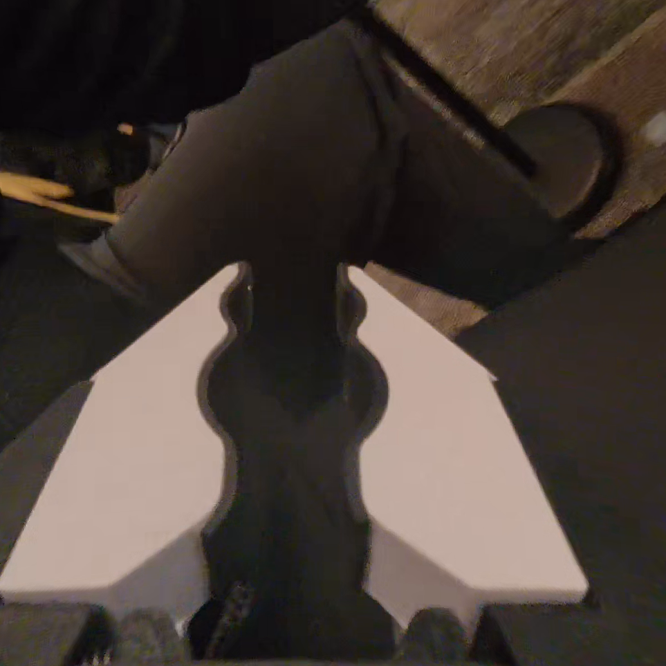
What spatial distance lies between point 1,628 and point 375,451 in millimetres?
50

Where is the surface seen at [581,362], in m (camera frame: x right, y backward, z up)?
(0.067, -0.159, -0.008)

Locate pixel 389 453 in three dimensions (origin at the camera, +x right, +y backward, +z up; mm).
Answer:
(7, -82, -17)

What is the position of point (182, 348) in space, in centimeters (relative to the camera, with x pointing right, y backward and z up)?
(-2.8, -9.9, -0.3)

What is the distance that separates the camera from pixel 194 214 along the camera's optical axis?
0.357 metres

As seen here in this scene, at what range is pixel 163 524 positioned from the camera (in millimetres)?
69

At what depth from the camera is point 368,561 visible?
7.6cm

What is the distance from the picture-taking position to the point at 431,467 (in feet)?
0.262

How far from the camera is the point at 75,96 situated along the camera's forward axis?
0.232 metres

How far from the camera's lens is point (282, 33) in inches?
9.77

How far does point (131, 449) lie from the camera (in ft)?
0.259

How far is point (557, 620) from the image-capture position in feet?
0.206

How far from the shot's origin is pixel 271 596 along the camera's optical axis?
0.165 m
